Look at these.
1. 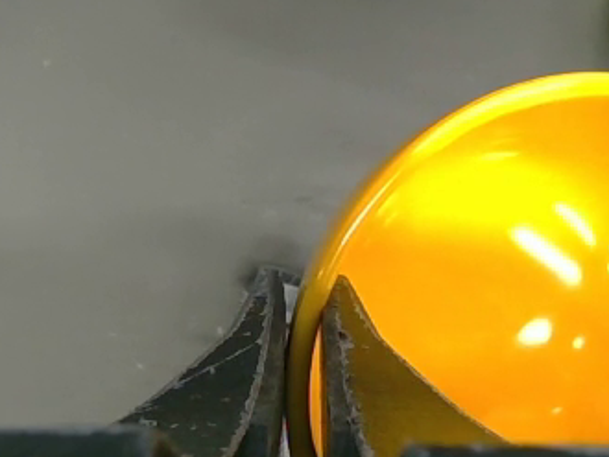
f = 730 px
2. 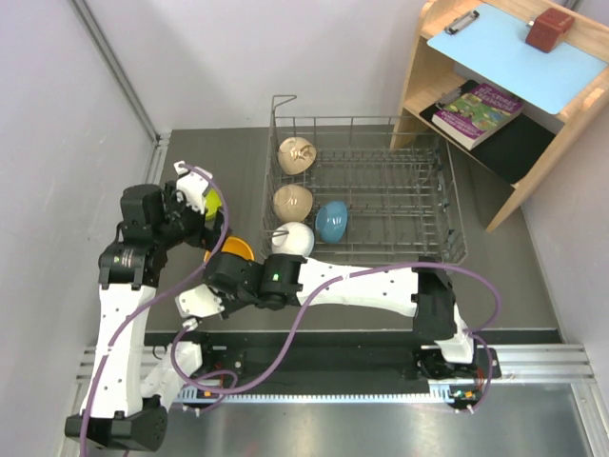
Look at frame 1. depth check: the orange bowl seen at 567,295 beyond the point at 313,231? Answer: no
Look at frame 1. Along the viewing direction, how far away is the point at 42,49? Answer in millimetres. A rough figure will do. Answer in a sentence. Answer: Seen from the camera, the point at 42,49 lies at a depth of 267 mm.
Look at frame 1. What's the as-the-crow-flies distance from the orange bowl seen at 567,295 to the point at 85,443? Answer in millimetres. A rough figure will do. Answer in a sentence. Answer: A straight line from the orange bowl seen at 567,295 to the point at 85,443 would be 161 mm long.
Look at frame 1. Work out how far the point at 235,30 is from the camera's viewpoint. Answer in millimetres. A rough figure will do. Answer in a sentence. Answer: The point at 235,30 appears at a camera distance of 301 mm.
